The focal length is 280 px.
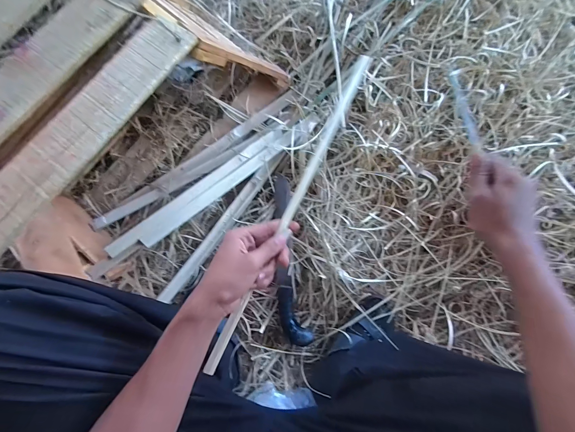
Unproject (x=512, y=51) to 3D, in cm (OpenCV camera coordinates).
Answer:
(49.7, -36.4, 61.8)

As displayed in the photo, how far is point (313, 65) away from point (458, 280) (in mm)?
603

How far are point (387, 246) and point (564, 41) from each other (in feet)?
1.909

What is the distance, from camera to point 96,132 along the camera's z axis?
0.362m

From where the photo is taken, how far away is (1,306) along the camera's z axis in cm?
26.0

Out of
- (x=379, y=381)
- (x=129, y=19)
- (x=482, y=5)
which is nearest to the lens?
(x=129, y=19)

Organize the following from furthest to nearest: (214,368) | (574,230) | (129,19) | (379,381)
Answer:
(574,230) > (379,381) > (129,19) > (214,368)

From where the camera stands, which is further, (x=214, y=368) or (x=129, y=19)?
(x=129, y=19)

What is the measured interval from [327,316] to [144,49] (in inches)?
23.10

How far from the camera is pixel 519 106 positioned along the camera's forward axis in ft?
1.923

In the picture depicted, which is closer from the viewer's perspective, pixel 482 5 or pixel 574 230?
pixel 574 230

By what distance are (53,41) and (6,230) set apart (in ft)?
0.886

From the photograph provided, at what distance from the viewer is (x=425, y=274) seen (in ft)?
1.983

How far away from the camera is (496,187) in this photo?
337 millimetres

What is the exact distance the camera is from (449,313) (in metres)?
0.578

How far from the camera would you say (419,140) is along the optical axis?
605mm

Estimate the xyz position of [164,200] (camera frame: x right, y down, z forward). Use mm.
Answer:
(-272, -34, 619)

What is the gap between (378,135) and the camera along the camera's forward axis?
0.603m

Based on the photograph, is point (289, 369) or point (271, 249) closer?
point (271, 249)

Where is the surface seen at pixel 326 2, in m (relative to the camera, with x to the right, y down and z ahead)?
(0.097, -0.529, 0.693)

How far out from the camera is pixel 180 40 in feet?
1.262

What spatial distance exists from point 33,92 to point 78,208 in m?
0.302

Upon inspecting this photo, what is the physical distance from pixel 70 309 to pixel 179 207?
0.326 metres
